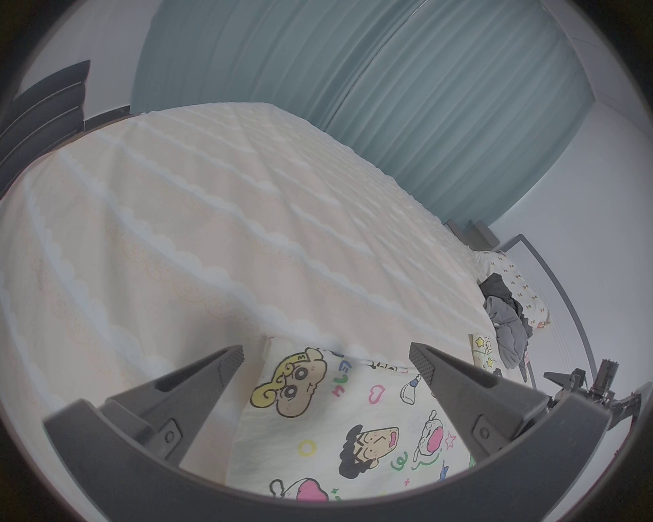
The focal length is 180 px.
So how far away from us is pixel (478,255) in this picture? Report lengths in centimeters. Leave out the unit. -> 103.2
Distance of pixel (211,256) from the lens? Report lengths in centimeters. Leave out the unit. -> 13.2
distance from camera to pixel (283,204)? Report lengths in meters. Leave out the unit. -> 0.222
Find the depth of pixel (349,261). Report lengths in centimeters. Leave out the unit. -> 22.6
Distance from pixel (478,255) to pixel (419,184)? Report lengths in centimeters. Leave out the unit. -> 68.1
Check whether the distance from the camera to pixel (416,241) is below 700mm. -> Yes.
